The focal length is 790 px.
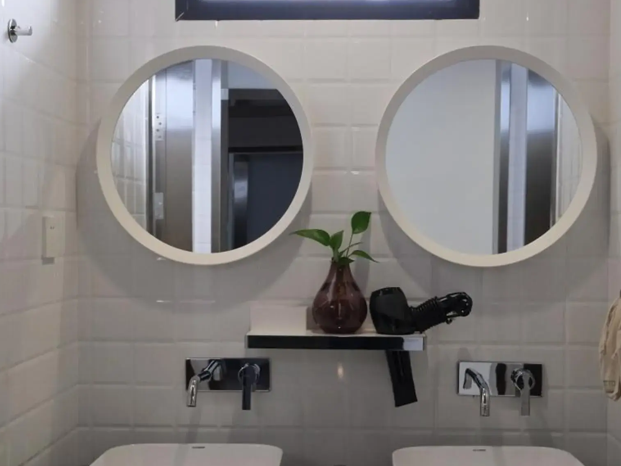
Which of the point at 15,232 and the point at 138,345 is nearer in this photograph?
the point at 15,232

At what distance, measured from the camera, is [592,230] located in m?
1.78

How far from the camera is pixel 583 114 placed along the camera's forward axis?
1768 mm

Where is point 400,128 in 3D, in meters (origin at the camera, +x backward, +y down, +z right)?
(-1.81, -0.24, 0.20)

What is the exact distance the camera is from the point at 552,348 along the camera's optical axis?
1.79m

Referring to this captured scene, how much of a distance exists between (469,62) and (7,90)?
985 mm

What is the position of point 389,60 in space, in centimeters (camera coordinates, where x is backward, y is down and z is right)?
(-183, -39, 18)

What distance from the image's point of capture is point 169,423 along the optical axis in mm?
1829

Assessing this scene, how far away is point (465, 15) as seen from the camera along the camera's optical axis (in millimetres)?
1822

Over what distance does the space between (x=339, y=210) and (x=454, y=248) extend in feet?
0.90

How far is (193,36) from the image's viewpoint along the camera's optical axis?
184 centimetres

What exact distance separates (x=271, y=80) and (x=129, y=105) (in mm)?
331

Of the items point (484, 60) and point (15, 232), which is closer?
point (15, 232)

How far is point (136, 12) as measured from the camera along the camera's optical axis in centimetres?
185

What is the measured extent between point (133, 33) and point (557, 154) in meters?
1.01

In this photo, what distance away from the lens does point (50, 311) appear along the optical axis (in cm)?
168

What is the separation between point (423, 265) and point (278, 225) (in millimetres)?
342

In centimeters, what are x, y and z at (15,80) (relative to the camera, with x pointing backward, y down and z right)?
(-151, -28, -55)

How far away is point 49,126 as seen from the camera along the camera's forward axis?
1.68 metres

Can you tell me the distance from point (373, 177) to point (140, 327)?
64 cm

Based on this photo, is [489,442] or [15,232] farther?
[489,442]
